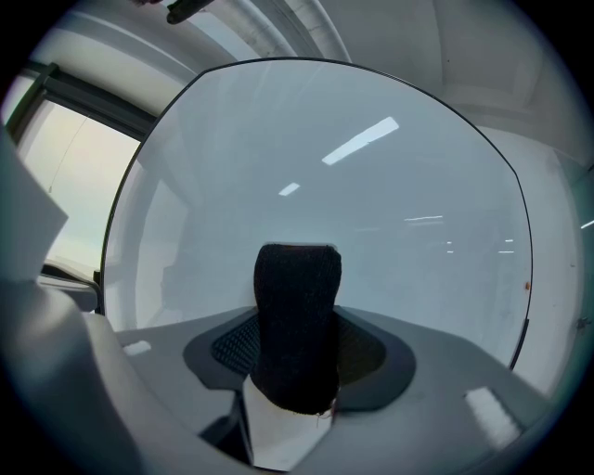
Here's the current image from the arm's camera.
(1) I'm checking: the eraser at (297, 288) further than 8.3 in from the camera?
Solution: Nope
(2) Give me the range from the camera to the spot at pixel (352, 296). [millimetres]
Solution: 123 mm
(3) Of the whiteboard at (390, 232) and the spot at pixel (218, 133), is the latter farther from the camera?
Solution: Yep
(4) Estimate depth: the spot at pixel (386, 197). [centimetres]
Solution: 14.0 cm
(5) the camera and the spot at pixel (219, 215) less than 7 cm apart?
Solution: Nope
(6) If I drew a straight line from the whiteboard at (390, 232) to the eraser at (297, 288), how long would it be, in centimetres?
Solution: 11.3 cm
